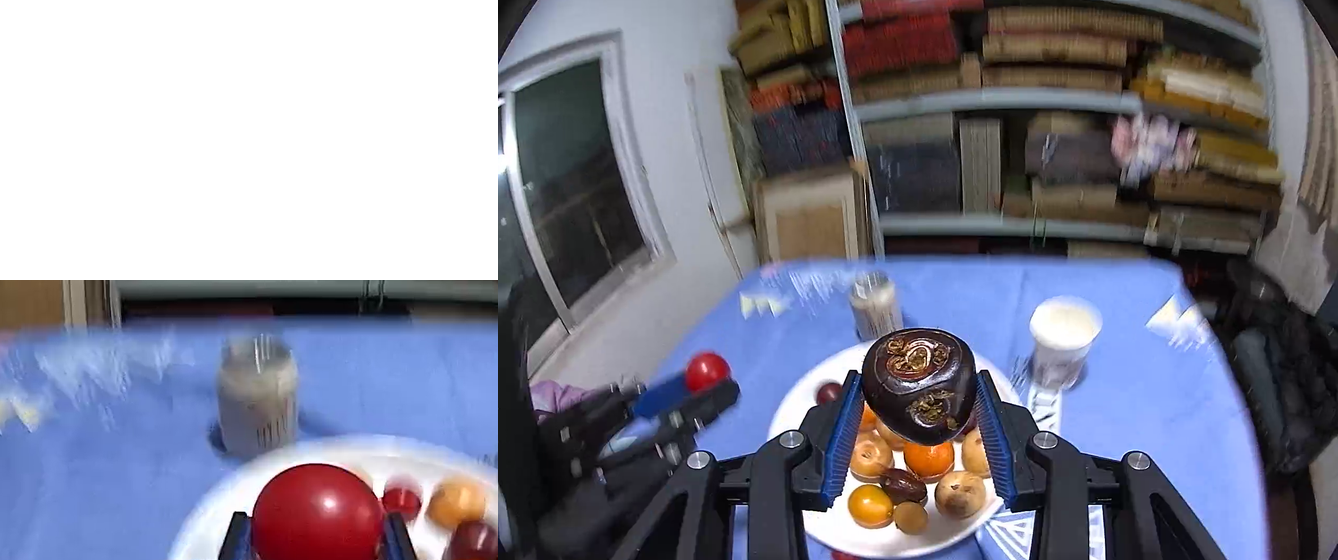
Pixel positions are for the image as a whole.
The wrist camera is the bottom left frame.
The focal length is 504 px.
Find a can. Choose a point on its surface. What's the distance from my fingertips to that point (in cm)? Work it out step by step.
Where the fingertips would meet: pixel (312, 535), depth ≈ 13.1 cm
Can: pixel (259, 406), depth ≈ 37.0 cm
Forward = object depth − fingertip depth = 37.0 − 13.1 = 23.9 cm
Right of the fingertips ≈ -4.0 cm
Down from the fingertips ≈ -3.3 cm
Straight-line distance = √(forward² + right² + down²) = √(23.9² + (-4.0)² + (-3.3)²) = 24.5 cm
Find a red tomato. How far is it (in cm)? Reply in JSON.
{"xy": [318, 538], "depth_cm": 10.4}
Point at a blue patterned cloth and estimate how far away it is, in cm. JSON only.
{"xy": [37, 520], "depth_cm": 33.7}
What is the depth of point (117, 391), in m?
0.48
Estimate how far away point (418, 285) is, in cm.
132.5
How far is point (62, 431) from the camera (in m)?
0.43
